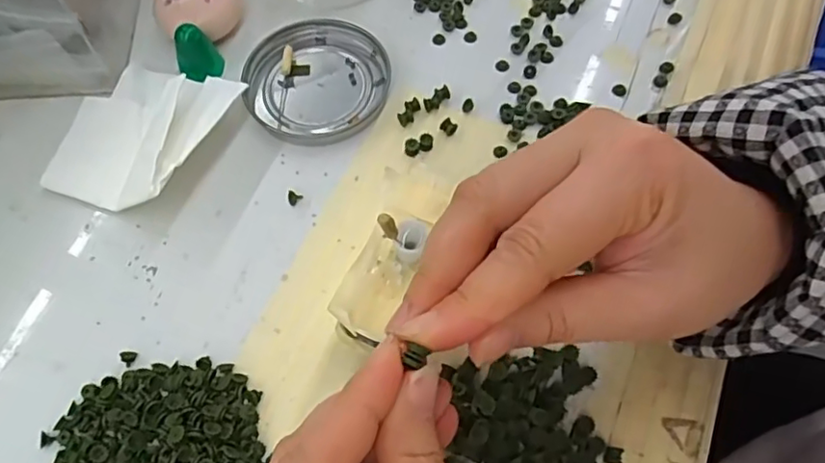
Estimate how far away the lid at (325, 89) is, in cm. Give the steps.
Edge pixels: (241, 81), (390, 81)
Actual size ~ 8.2 cm
Size in the image = 390 - 241 = 149 px
Focal length ~ 590 px
Depth = focal length * actual size / size in the image = 590 * 8.2 / 149 = 32.5 cm
